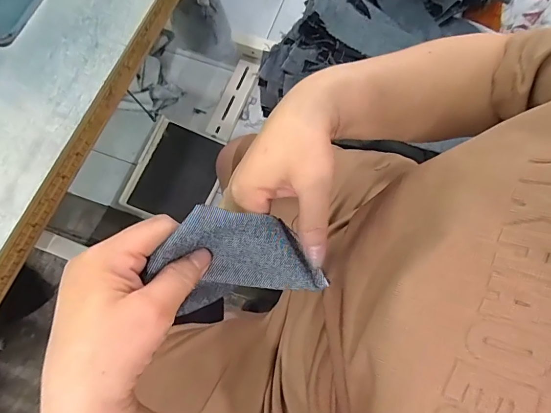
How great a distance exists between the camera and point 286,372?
0.42 metres

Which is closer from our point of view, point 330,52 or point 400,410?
point 400,410

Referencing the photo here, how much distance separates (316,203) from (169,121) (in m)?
0.90

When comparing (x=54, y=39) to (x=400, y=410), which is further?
(x=54, y=39)

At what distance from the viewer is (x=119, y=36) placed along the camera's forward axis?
394mm

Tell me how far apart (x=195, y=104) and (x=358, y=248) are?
3.302 ft

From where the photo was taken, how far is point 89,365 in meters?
0.19

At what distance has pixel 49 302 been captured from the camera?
1.02m

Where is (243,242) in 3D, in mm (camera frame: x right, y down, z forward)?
(-20, 23, 248)

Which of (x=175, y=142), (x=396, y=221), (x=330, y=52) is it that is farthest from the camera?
(x=175, y=142)

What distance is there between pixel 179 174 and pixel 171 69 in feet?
1.33

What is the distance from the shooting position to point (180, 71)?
120.1cm

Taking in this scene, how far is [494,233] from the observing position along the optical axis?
217mm

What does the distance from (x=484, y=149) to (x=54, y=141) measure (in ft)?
1.18

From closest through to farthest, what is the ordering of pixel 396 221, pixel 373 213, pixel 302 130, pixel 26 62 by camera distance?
1. pixel 302 130
2. pixel 396 221
3. pixel 373 213
4. pixel 26 62

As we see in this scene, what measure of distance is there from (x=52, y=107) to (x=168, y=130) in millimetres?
695

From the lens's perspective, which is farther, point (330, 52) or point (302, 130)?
point (330, 52)

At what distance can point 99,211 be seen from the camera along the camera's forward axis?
1.09 meters

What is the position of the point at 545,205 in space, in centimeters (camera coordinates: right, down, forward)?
(14.2, 0.0, 20.5)

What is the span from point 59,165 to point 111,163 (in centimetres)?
83.6

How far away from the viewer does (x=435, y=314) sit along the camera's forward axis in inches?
8.69

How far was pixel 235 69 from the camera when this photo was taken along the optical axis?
1208 mm

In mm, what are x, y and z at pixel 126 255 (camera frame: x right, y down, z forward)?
(-81, 27, 211)
